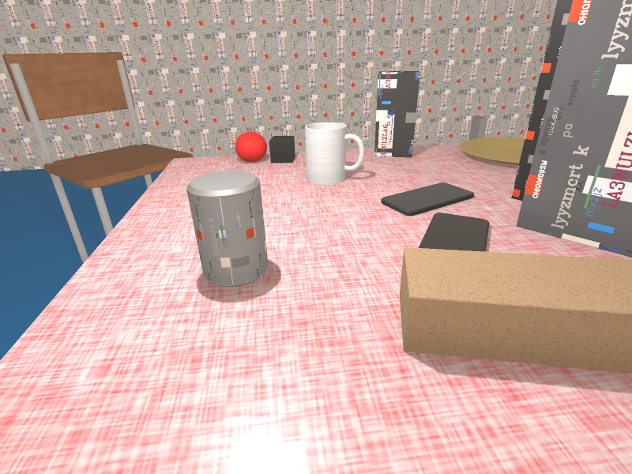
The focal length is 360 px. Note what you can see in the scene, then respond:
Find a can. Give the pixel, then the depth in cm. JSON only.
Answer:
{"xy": [229, 227], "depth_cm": 35.8}

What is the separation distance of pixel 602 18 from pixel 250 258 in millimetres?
442

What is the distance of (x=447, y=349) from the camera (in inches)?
11.58

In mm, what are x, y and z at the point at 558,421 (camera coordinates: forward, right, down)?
(244, 163, 124)

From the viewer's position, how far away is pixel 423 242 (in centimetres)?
45.4

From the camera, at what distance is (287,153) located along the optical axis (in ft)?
2.683

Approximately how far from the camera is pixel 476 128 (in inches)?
85.40

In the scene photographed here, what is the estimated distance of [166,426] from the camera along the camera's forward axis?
247mm

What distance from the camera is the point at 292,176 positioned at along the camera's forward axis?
2.417ft

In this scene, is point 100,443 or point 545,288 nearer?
point 100,443

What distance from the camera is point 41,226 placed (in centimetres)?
202.5

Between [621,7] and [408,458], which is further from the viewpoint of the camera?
[621,7]

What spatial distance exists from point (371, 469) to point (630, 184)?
0.418 metres

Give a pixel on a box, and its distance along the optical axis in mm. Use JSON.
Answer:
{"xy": [396, 113], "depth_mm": 806}

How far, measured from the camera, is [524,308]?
26.6cm

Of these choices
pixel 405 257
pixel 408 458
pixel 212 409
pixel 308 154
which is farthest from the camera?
pixel 308 154

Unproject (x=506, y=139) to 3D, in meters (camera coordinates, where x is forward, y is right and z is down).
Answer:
(0.925, 0.487, -0.249)

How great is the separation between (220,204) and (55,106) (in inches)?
59.12

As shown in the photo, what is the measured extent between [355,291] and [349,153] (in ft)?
1.880

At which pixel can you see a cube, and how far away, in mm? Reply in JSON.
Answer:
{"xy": [282, 148], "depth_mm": 814}

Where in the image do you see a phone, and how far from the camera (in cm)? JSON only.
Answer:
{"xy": [426, 198], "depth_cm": 58.8}
